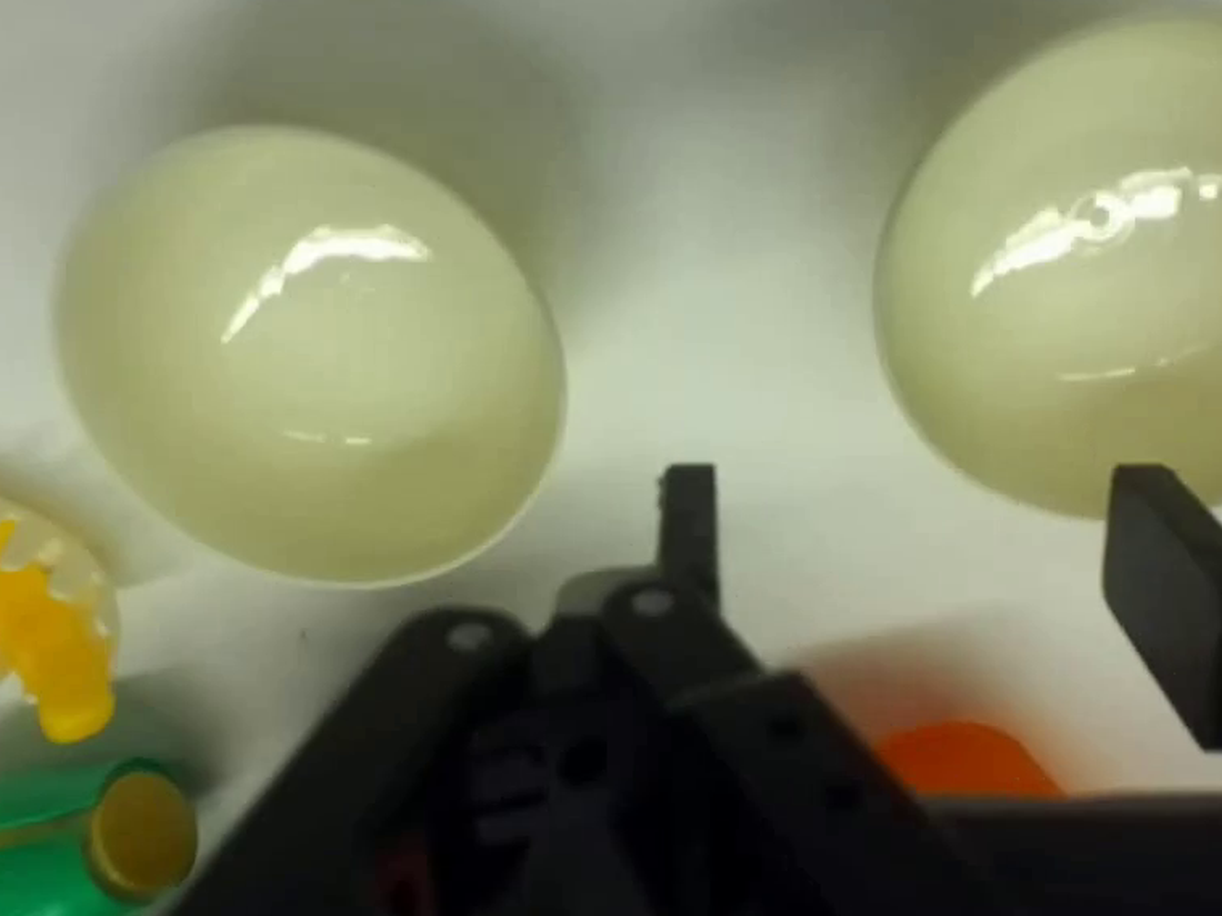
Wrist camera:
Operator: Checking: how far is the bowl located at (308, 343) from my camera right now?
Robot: approximately 9.0 in
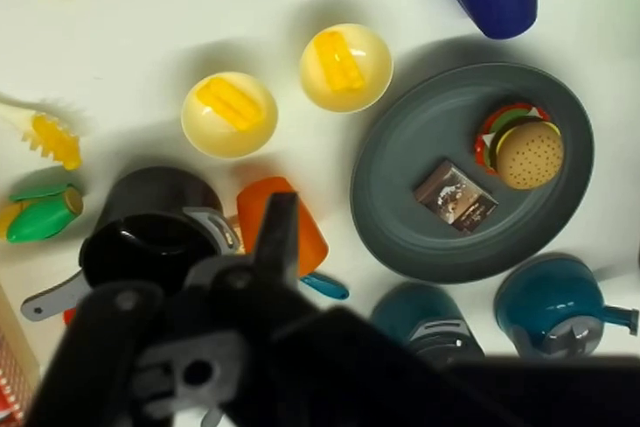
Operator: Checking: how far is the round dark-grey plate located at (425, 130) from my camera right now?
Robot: approximately 24.7 in
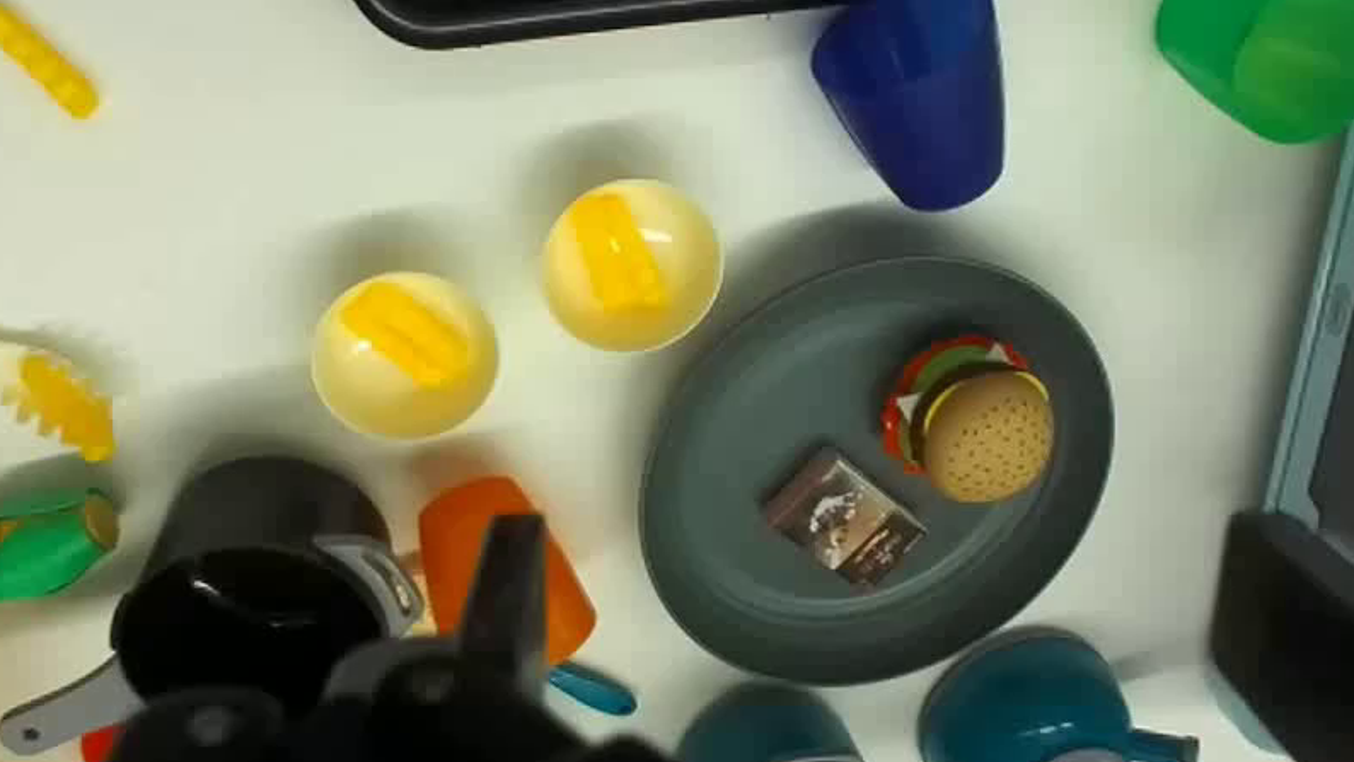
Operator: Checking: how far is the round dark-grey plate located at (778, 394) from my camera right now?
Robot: approximately 24.8 in
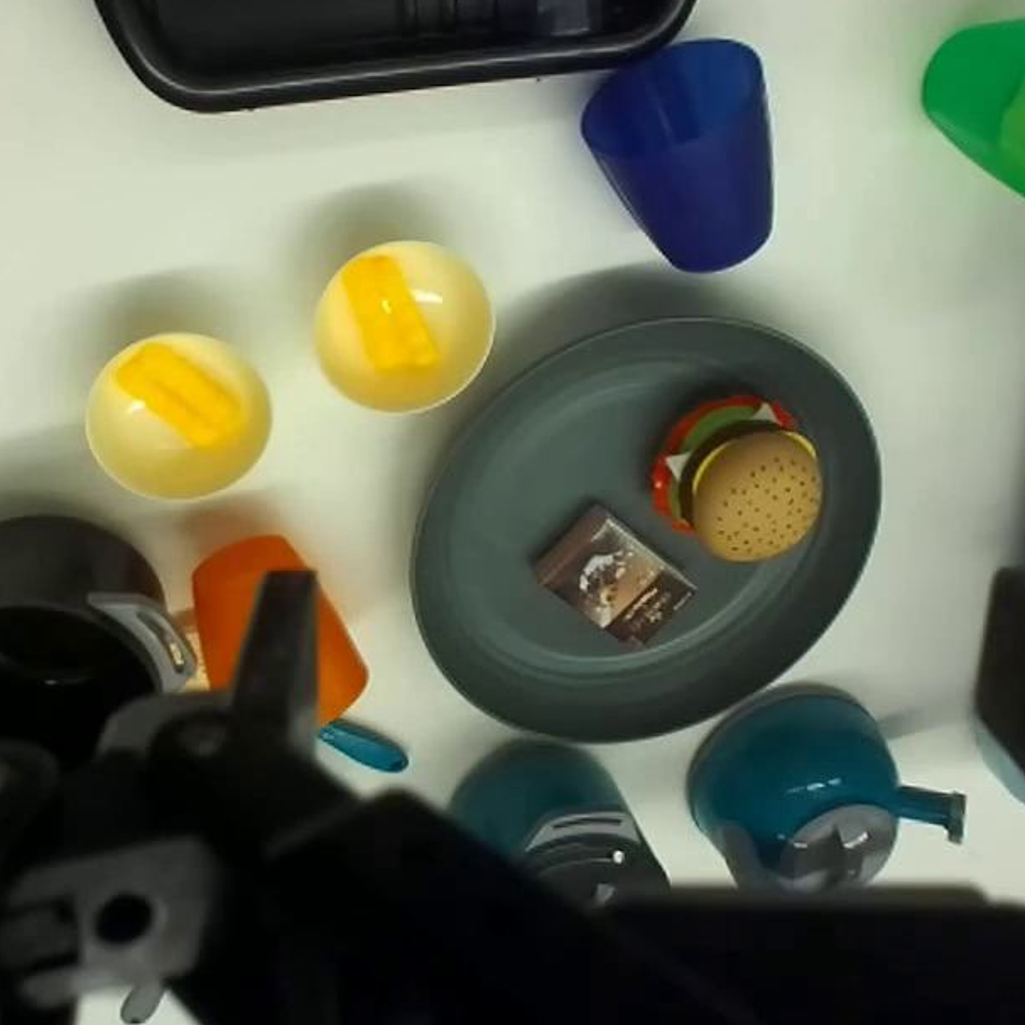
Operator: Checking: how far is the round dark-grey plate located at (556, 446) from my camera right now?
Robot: approximately 24.7 in
